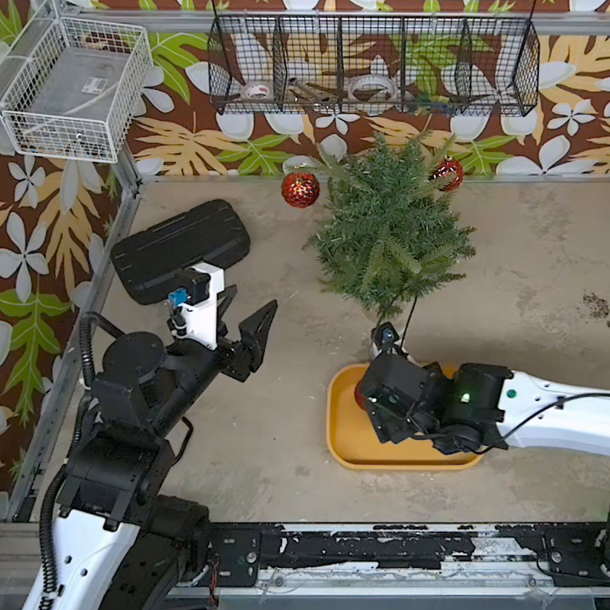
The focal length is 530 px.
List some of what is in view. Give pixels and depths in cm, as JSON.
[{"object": "black wire basket", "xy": [279, 53], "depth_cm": 98.1}, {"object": "white tape roll", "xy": [371, 86], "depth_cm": 100.2}, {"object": "white wire basket", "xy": [67, 89], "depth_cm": 87.2}, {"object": "black base rail", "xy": [269, 552], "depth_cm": 76.5}, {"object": "small green christmas tree", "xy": [387, 234], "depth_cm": 77.3}]
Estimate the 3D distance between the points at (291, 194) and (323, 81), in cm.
35.0
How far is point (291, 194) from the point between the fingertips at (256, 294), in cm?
15.7
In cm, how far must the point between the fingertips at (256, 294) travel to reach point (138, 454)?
23.5
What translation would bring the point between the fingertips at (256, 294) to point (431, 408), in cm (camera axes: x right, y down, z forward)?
21.4, 11.5, -9.6
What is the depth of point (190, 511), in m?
0.678
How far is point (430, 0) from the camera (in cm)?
93.6
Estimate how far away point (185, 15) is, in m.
0.952
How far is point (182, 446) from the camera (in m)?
0.856
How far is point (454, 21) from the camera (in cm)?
93.3
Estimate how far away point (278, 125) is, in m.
1.164
